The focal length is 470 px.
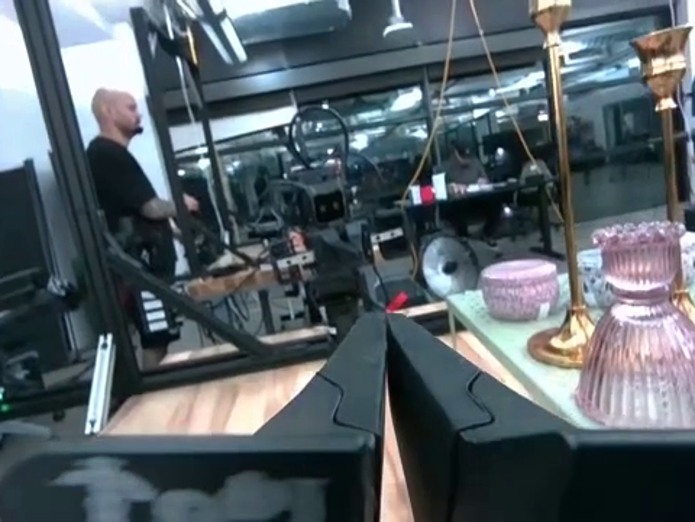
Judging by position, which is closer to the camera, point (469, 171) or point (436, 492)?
point (436, 492)

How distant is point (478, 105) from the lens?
149.53 inches

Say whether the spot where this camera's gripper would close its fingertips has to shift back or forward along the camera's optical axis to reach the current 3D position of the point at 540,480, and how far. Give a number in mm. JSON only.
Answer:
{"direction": "back", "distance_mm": 67}

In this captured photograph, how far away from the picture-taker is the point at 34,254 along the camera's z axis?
2.96m

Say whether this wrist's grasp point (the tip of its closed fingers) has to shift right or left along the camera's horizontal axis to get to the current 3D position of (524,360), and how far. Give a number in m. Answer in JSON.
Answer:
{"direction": "right", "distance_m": 0.107}

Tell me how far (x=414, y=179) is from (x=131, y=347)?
322.4 cm

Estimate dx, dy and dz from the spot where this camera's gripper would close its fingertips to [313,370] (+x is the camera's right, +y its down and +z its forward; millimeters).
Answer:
(-63, 149, 611)

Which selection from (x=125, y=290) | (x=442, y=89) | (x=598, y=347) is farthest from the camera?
(x=442, y=89)

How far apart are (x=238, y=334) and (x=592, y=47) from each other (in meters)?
4.38

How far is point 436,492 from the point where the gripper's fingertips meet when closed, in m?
0.04

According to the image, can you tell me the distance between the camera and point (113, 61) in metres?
3.08

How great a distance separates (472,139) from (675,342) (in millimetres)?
3844

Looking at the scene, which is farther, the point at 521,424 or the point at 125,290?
the point at 125,290

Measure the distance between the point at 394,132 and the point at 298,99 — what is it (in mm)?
789

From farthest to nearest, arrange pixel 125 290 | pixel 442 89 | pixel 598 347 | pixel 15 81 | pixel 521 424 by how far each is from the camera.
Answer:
pixel 442 89 → pixel 15 81 → pixel 125 290 → pixel 598 347 → pixel 521 424

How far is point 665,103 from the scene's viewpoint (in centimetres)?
28.2

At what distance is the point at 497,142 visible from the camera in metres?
3.84

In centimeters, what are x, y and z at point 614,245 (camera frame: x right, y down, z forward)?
(13.0, -0.7, 22.7)

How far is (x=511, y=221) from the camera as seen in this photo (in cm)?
388.4

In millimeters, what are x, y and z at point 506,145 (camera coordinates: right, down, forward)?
(1303, -946, 3849)

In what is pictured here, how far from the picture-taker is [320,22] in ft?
11.72

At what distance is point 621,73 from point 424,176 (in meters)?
1.98

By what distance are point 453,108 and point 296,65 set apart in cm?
129.1

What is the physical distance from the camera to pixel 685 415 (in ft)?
0.67

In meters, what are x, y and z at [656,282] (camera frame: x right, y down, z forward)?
(0.144, 0.010, 0.217)

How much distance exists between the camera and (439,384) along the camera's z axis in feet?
0.23

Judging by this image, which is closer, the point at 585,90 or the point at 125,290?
the point at 125,290
